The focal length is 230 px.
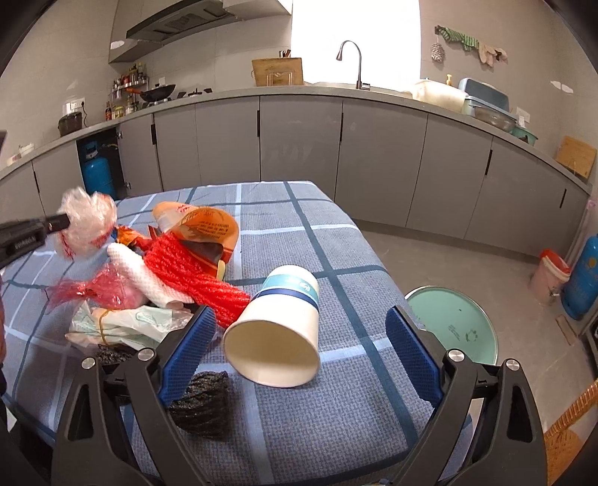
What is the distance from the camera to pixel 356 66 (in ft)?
3.91

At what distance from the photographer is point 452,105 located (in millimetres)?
801

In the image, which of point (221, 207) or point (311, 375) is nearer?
point (311, 375)

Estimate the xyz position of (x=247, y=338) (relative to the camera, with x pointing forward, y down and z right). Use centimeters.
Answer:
(13.5, 5.9, -3.3)

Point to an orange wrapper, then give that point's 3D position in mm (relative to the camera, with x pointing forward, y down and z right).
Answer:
(202,224), at (195, -19, -88)

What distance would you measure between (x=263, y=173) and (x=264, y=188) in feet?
2.70

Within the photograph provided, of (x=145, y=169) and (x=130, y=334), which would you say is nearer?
(x=130, y=334)

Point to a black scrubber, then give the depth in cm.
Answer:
(200, 404), 10.6 cm

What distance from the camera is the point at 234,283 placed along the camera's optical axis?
0.817ft

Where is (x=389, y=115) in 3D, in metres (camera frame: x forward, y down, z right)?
(0.915, -0.622, 0.430)

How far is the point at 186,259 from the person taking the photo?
19.1cm

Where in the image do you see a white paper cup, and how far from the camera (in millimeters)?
[279, 329], 128 millimeters

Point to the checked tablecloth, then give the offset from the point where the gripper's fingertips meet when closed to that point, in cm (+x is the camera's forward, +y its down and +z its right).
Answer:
(329,232), offset (21.3, -5.6, 4.3)

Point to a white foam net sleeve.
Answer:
(144,279)

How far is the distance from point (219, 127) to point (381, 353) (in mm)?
1341

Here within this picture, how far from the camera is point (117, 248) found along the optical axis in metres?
0.17

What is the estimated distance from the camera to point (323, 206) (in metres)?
0.42

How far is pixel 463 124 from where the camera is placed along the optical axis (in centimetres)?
81.3

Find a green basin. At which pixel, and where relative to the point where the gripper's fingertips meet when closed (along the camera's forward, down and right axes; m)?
(454, 323), offset (0.253, 0.127, 0.323)

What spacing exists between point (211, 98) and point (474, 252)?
1.83m

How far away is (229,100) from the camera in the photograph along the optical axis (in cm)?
103.9

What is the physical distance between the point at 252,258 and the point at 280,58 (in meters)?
1.56

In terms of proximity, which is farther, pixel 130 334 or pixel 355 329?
pixel 355 329
